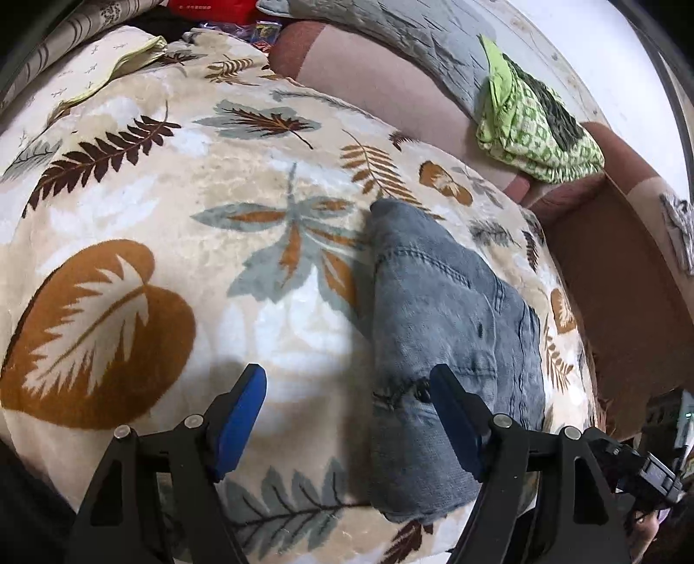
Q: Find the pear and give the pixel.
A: not visible
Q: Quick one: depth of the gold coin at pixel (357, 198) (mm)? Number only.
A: gold coin not visible
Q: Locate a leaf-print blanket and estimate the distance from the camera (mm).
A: (130, 217), 136 mm
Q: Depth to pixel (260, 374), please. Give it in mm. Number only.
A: 112
